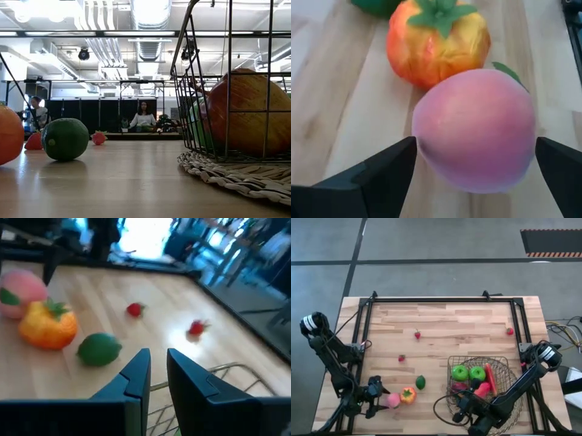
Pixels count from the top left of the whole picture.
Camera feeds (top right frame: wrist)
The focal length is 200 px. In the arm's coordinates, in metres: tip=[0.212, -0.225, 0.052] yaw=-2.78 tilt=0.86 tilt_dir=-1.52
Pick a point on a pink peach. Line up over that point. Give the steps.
Pink peach: pixel (475, 136)
Spot straight below the gripper: (477, 145)
Gap right in the picture: about -0.006 m
Gap up in the picture: about 0.000 m
Picture right, in the arm's axes = (cos(yaw), sin(yaw)) = (cos(-2.78), sin(-2.78)) = (-0.935, -0.354)
Picture up, in the arm's axes = (-sin(yaw), cos(yaw)) = (0.354, -0.935)
Move = gap right * picture right + gap up * picture up = -0.006 * (-0.935, -0.354) + 0.000 * (0.354, -0.935) = (0.006, 0.002) m
New position = tip + move = (0.212, -0.225) + (0.006, 0.002) = (0.218, -0.223) m
Distance to move = sqrt(0.006^2 + 0.002^2) = 0.006 m
Already lined up (within 0.02 m)? 0.006 < 0.02, so yes
